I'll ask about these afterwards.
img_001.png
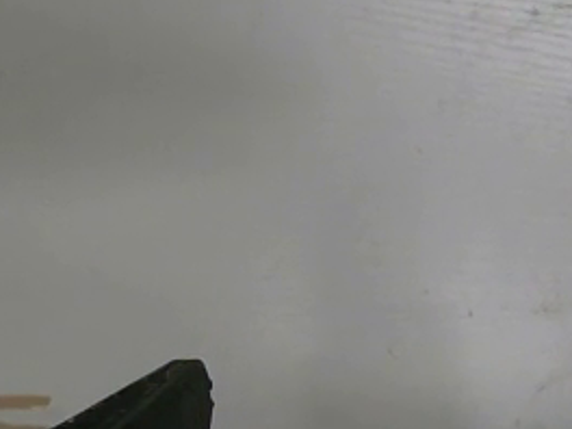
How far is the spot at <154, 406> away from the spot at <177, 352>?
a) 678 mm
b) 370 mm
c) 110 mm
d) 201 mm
d
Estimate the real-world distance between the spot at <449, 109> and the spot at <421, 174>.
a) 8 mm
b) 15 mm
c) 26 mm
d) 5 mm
c
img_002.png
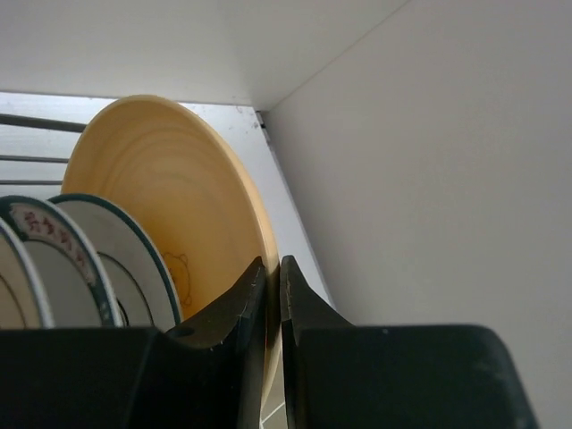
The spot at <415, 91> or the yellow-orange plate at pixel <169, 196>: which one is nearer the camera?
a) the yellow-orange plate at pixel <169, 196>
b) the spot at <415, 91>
a
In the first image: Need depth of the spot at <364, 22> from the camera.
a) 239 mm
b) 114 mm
a
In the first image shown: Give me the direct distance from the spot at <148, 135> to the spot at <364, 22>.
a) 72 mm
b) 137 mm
a
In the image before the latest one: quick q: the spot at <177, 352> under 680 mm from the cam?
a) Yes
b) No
a
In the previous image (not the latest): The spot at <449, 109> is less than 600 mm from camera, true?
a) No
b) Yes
b
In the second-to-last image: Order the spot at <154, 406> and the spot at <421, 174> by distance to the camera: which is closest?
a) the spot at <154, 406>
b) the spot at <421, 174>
a
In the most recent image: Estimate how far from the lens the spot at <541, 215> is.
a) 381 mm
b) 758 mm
a
